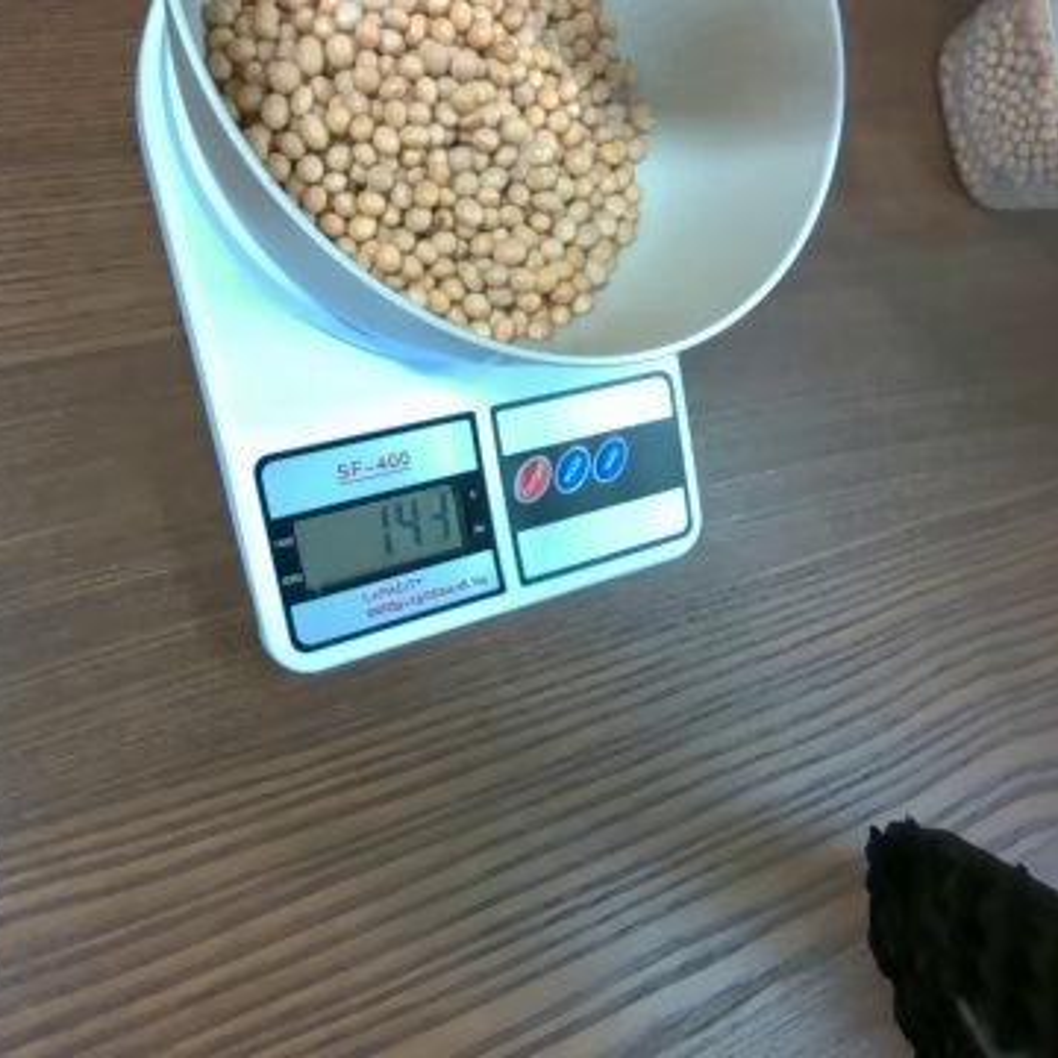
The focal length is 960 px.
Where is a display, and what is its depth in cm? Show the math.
Pixel: (395, 530)
Edge pixels: (302, 559), (460, 515)
Apparent span = sqrt((460 - 302)**2 + (559 - 515)**2) = 164 px
Physical span ~ 4.8 cm
Depth = focal length * physical span / apparent span = 960 * 4.8 / 164 = 28.1 cm
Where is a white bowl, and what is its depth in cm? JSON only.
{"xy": [733, 57], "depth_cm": 25.8}
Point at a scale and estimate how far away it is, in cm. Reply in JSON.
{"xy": [459, 486], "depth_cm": 28.0}
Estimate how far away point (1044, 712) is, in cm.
40.6
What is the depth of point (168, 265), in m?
0.270
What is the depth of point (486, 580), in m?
0.286
